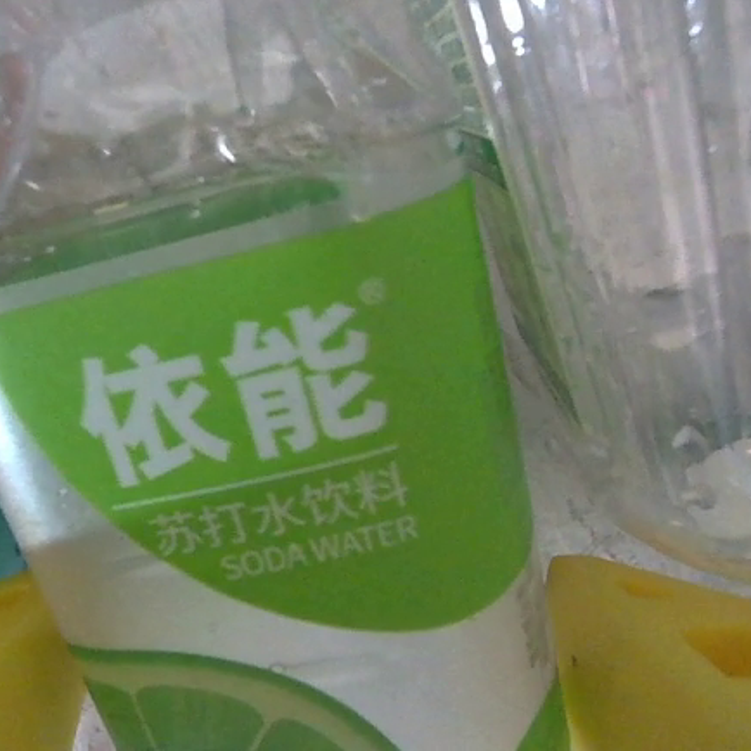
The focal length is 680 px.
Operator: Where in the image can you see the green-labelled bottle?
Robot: (277, 423)
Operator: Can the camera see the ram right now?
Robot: No
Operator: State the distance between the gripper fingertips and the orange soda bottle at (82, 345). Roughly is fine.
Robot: No orange soda bottle visible
